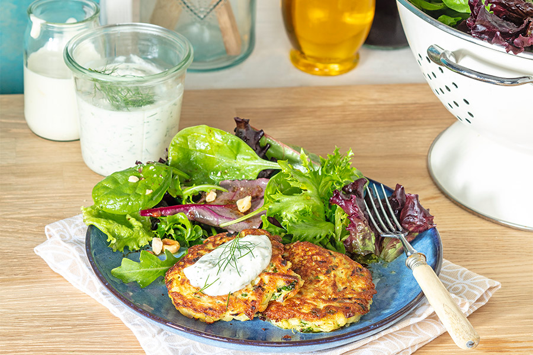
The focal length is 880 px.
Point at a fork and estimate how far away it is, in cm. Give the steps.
Pixel: (424, 275)
Opposite edges: (366, 187), (472, 347)
Size in pixels = √((472 - 366)² + (347 - 187)²) = 192 px
Physical size ≈ 12.1 cm
Depth = focal length × physical size / size in pixels = 880 × 12.1 / 192 = 55.5 cm
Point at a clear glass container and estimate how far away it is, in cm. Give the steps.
Pixel: (127, 92)
Opposite edges: (116, 170), (137, 23)
Size in pixels = √((137 - 116)² + (170 - 23)²) = 148 px
Physical size ≈ 12.0 cm
Depth = focal length × physical size / size in pixels = 880 × 12.0 / 148 = 71.4 cm
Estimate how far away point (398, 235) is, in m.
0.630
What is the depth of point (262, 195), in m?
0.675
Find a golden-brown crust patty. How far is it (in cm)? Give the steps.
Pixel: (237, 300)
Opposite edges: (168, 293), (297, 275)
Size in pixels = √((297 - 168)² + (293 - 275)²) = 130 px
Physical size ≈ 8.5 cm
Depth = focal length × physical size / size in pixels = 880 × 8.5 / 130 = 57.5 cm
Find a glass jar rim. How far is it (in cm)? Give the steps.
Pixel: (122, 29)
Opposite edges: (63, 53), (192, 51)
Size in pixels = √((192 - 63)² + (53 - 51)²) = 129 px
Physical size ≈ 10.4 cm
Depth = focal length × physical size / size in pixels = 880 × 10.4 / 129 = 70.9 cm
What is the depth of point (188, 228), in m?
0.647
